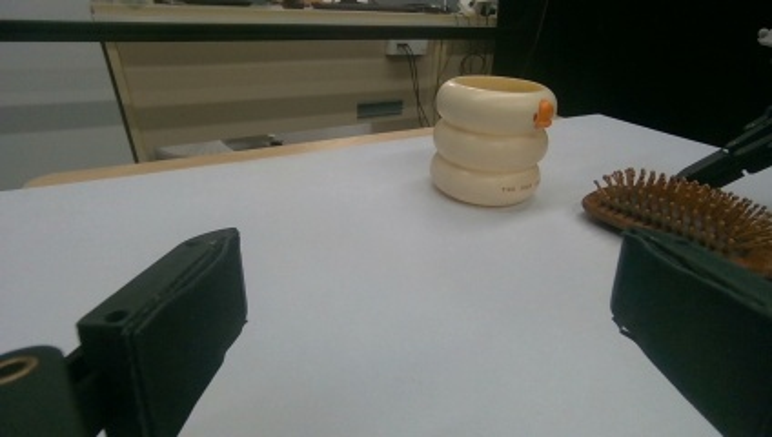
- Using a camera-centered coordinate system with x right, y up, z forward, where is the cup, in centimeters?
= (8.6, 6.3, 32.2)
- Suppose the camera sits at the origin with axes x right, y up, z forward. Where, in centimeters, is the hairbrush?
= (22.4, 0.9, 29.6)
